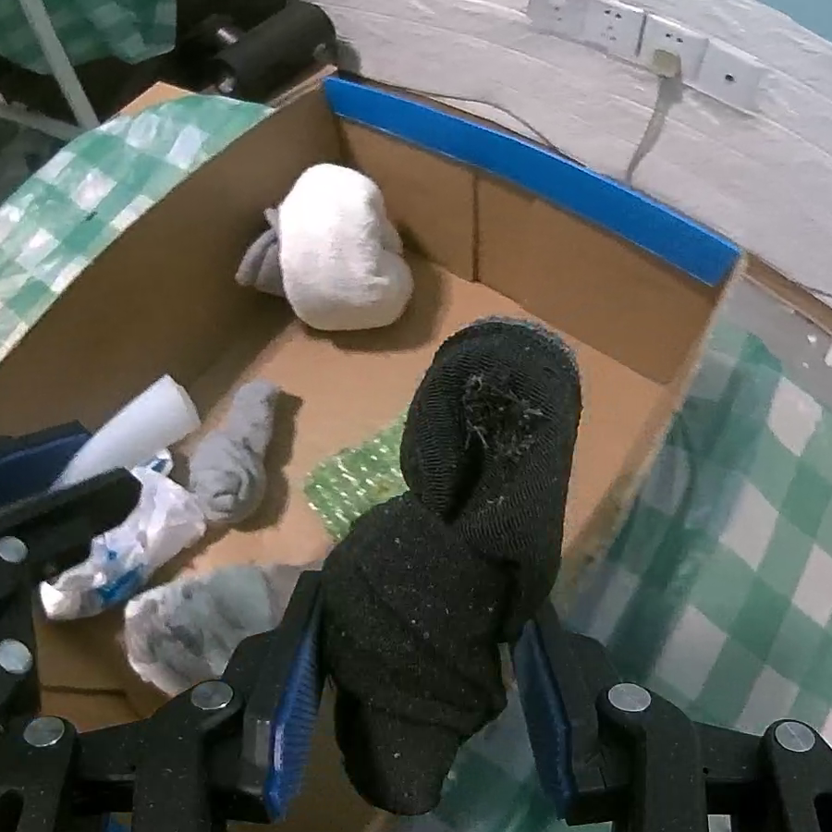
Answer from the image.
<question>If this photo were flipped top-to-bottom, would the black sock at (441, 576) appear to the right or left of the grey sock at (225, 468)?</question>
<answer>Right</answer>
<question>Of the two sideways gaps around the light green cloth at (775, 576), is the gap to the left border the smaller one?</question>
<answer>No</answer>
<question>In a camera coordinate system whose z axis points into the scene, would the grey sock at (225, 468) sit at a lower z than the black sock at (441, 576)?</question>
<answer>No</answer>
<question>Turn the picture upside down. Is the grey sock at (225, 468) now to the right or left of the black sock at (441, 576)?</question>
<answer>Right</answer>
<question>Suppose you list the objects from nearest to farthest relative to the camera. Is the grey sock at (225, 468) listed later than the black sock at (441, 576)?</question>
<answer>Yes</answer>
